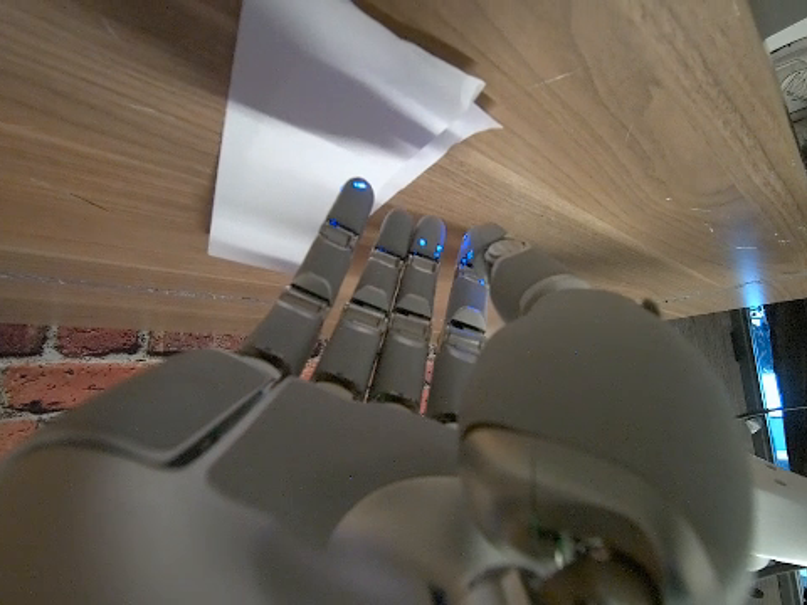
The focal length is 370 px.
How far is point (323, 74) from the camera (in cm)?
14.0
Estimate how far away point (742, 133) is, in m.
0.189
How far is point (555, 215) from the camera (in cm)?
26.9
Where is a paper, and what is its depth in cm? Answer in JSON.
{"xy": [350, 106], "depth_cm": 15.7}
